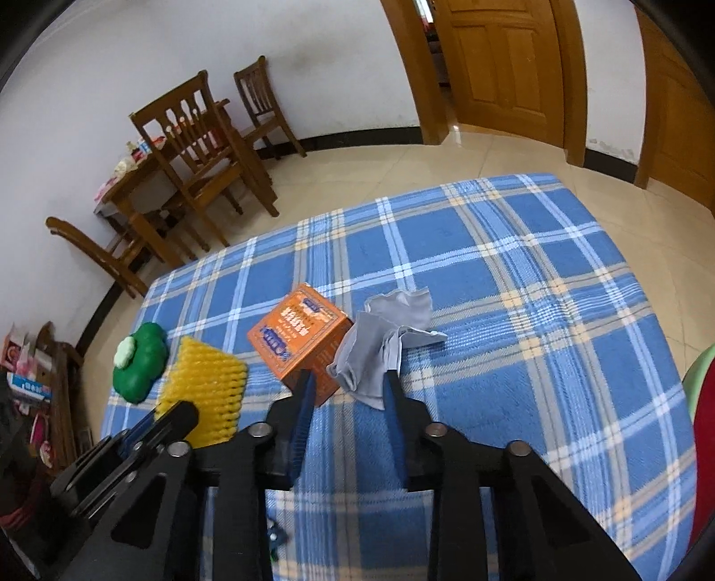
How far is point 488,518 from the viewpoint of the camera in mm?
93

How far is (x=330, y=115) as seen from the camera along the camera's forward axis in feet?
5.192

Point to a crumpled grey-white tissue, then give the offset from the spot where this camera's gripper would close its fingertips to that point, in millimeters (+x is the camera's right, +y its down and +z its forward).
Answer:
(384, 344), offset (16, -16, 13)

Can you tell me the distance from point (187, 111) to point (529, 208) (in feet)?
4.279

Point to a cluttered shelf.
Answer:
[36, 380]

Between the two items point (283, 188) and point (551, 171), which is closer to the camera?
point (551, 171)

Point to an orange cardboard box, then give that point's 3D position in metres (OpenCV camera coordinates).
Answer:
[300,335], at (-0.026, 0.015, 0.139)

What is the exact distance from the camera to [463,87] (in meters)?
1.267

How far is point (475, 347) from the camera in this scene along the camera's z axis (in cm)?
14.9

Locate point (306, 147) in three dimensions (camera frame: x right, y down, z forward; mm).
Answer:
(-364, -1270, 1942)

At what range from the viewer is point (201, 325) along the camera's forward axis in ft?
0.810

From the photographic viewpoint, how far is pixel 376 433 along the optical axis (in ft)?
0.462

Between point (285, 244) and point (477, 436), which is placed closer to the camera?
point (477, 436)

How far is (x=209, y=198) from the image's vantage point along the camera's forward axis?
1.103 meters

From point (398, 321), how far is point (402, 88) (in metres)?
1.666

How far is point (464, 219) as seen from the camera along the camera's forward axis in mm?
212

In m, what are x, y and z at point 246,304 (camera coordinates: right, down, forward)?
(-0.095, -0.001, 0.239)

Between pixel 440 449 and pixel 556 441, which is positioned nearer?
pixel 440 449

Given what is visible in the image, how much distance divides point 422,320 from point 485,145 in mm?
1665

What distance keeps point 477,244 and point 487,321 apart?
0.069 m
